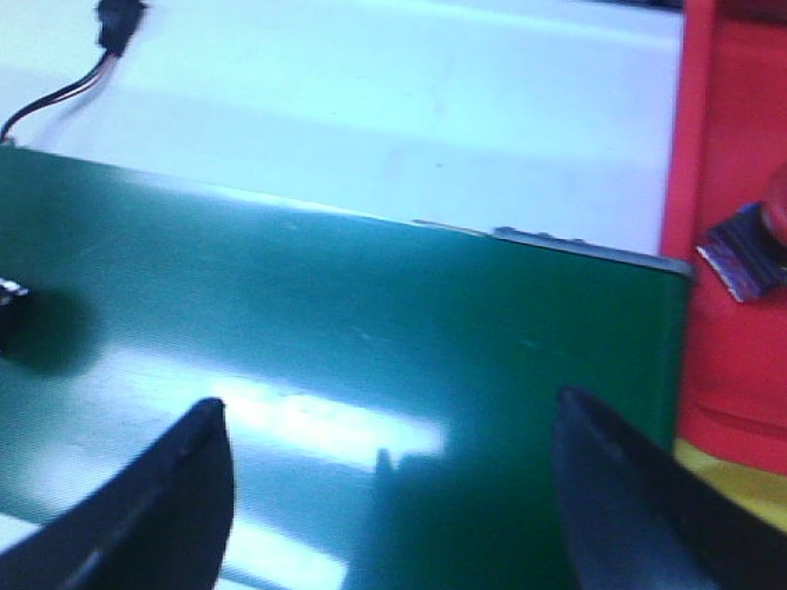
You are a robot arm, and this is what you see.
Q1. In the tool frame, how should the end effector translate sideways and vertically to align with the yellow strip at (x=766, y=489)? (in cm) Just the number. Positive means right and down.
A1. (+15.6, +12.3)

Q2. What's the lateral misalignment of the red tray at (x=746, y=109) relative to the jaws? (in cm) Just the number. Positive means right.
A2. +18.0

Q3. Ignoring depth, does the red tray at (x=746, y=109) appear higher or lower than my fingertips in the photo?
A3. higher

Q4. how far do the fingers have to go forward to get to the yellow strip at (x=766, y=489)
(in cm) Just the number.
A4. 14.1

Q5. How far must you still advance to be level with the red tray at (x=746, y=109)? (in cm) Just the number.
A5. 26.2

